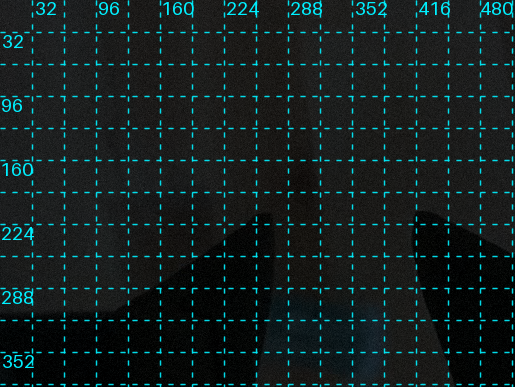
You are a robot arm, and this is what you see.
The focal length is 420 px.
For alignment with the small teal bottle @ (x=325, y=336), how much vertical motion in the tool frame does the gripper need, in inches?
It's 2.6 inches down.
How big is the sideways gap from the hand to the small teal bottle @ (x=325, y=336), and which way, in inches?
Best guess: 0.1 inches to the left.
